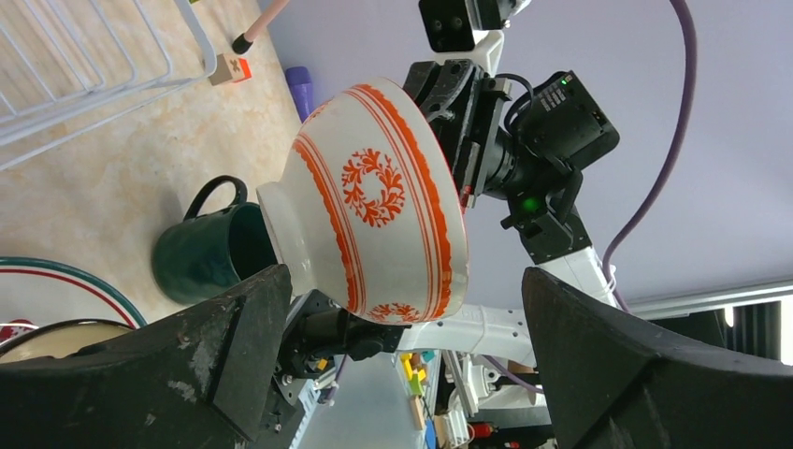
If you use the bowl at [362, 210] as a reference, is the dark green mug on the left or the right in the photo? left
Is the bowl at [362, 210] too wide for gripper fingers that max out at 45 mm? yes
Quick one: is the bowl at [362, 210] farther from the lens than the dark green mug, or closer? closer
